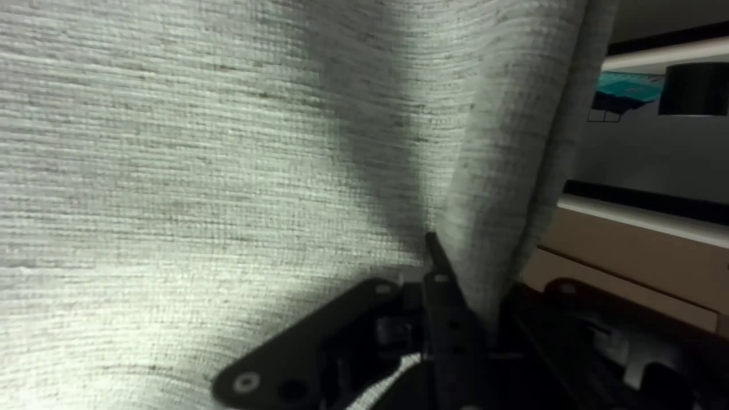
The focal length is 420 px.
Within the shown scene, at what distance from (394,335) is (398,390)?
34 mm

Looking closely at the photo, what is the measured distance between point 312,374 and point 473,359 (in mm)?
34

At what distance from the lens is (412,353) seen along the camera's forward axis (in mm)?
125

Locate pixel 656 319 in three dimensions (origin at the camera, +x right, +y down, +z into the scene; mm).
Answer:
(74, 29, 107)

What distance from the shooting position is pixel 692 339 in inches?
3.91

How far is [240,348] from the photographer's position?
0.556 ft

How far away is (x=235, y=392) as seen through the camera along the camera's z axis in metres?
0.083

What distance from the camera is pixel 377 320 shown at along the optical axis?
114 millimetres

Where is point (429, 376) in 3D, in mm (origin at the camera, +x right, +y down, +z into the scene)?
(13, 36, 88)

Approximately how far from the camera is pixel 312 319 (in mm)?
106

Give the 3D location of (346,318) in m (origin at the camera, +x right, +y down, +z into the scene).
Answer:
(-0.005, 0.028, 0.106)

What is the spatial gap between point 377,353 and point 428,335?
31 millimetres

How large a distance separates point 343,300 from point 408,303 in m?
0.020

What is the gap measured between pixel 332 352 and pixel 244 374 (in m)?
0.021

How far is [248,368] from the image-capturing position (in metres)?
0.089

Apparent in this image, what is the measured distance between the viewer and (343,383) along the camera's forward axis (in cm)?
10.5

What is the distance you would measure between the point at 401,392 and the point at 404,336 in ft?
0.120

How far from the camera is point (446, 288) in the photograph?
4.77 inches
